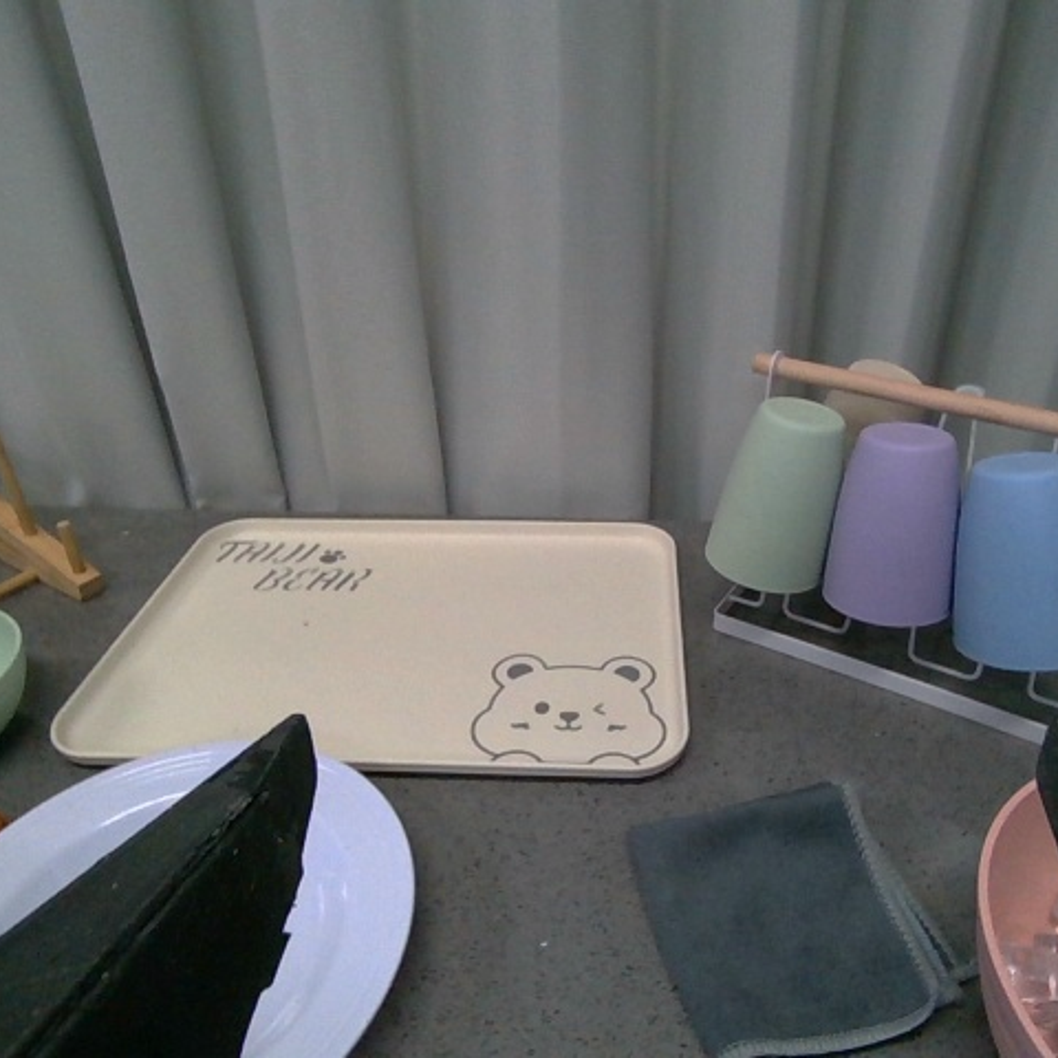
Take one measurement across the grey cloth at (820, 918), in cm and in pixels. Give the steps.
Physical size ≈ 12.1 cm
Edges: (663, 958), (911, 896)
Apparent size = √((911 - 663)² + (958 - 896)²) = 256 px
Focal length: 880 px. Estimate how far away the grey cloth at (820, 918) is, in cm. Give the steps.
Distance from the camera = focal length × physical size / apparent size = 880 × 12.1 / 256 = 41.6 cm
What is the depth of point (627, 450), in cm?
72.5
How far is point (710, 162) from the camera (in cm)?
62.3
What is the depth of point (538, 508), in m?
0.753
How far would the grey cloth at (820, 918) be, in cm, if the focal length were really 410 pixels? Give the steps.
Distance from the camera = focal length × physical size / apparent size = 410 × 12.1 / 256 = 19.4 cm
